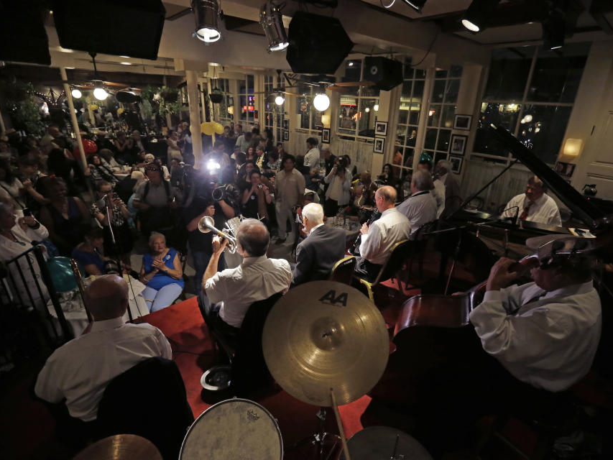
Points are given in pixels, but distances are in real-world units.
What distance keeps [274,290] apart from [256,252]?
314mm

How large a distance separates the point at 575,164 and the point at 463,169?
86.9 inches

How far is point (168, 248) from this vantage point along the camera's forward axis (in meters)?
3.70

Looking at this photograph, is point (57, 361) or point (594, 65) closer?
point (57, 361)

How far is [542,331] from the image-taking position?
60.2 inches

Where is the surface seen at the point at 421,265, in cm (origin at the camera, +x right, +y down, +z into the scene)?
(162, 50, 426)

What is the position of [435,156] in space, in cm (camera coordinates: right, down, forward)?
(342, -194, 797)

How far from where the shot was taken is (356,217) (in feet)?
15.9

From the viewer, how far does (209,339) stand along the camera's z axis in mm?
3169

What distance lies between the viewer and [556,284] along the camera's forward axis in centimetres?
156

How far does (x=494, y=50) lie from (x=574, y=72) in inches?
65.1

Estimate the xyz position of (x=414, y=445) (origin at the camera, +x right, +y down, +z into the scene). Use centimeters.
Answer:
(48, 95, 134)

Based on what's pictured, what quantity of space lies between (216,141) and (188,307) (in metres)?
8.20

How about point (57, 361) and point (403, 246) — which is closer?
point (57, 361)

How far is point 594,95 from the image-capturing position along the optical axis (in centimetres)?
528

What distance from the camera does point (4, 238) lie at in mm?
3011

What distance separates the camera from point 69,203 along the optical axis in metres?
4.01

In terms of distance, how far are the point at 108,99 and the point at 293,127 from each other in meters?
15.7

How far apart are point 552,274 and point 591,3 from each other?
4.36m

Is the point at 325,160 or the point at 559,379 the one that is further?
the point at 325,160

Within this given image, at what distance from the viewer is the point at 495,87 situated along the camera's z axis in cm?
679

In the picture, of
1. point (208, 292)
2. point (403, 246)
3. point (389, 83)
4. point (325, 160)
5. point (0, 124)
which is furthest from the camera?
point (0, 124)

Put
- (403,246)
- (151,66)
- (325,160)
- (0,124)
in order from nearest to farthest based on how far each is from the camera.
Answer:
(403,246) → (325,160) → (0,124) → (151,66)
